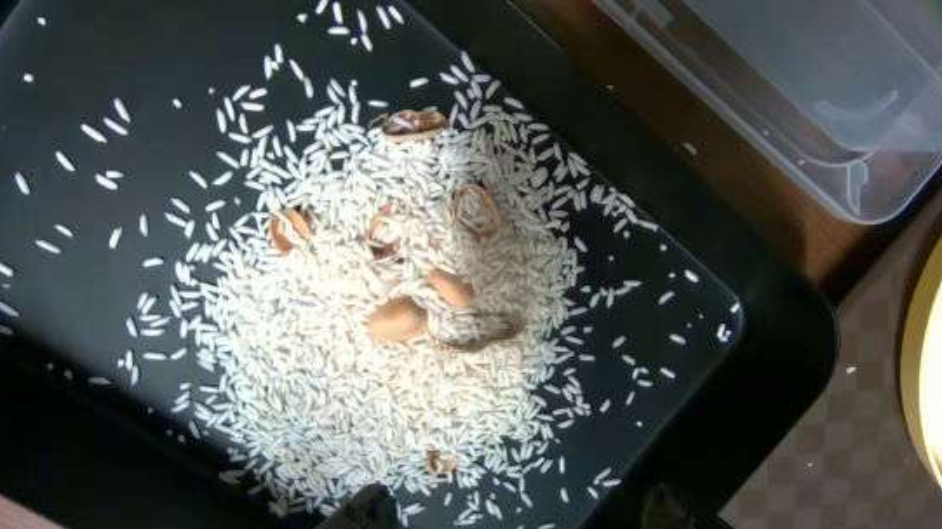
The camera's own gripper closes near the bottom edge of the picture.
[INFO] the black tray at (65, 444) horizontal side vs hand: left
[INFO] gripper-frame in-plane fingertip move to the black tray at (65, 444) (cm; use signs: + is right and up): [-13.6, -3.8]
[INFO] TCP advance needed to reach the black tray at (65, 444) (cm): 6.4
